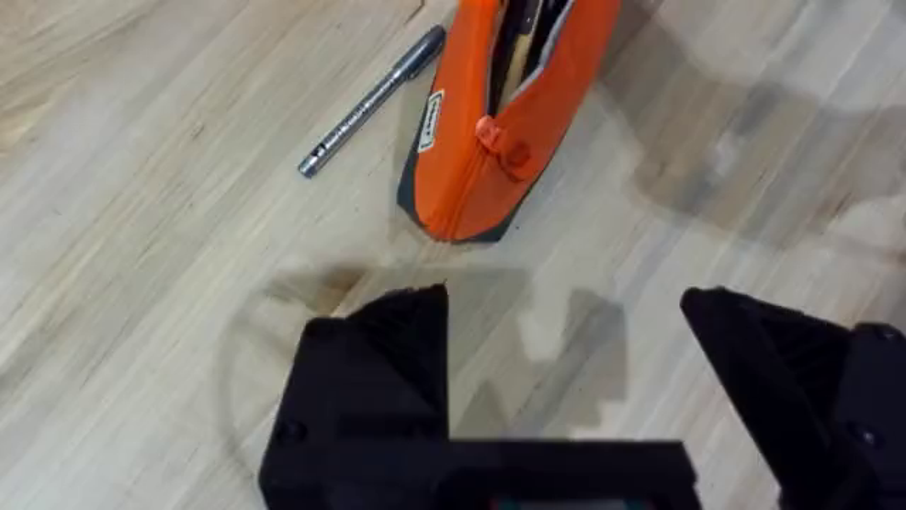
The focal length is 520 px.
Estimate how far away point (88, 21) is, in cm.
34.7
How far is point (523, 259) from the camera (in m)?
0.358
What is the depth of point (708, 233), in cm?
37.4
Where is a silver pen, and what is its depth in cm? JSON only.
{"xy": [422, 51], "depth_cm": 36.1}
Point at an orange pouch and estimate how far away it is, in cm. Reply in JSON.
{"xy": [479, 155], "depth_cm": 27.2}
